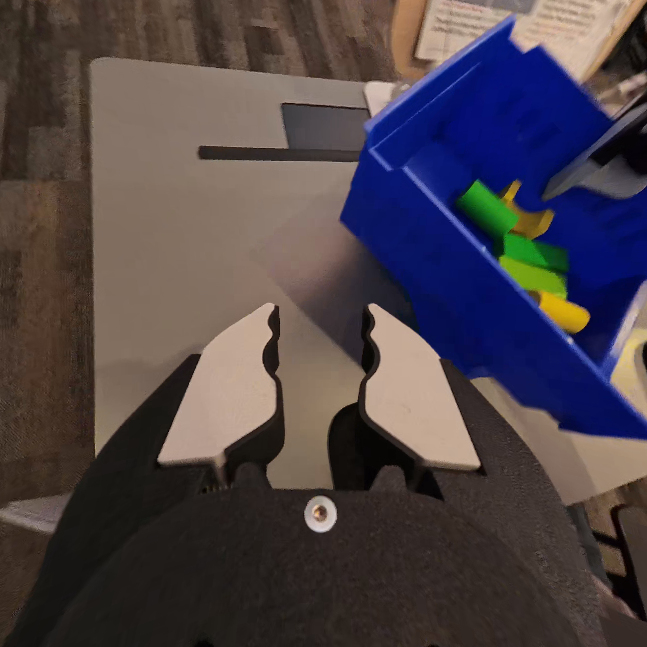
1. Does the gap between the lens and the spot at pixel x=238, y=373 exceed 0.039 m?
yes
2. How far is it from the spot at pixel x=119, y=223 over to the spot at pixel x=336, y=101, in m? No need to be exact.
It's about 0.41 m.
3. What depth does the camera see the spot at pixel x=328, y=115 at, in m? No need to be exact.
The depth is 0.47 m.
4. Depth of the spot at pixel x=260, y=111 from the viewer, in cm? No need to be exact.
It's about 44 cm away.
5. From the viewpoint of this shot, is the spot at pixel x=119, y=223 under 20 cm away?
no
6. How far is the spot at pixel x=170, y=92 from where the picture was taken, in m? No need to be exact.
About 0.42 m.
